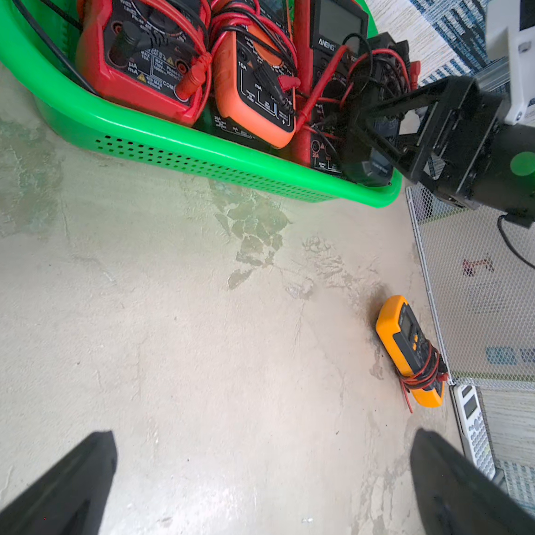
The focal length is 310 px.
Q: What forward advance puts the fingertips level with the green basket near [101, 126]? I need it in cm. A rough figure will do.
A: 11
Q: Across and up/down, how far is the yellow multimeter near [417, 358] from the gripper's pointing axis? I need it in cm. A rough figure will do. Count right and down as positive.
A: [20, 19]
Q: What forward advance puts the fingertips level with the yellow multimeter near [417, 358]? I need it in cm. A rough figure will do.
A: 25
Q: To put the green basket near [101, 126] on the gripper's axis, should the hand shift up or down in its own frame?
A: up
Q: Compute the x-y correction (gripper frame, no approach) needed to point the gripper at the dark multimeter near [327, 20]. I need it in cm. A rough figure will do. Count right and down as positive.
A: [6, -15]
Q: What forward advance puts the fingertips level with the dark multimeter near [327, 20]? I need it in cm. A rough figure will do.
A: 30
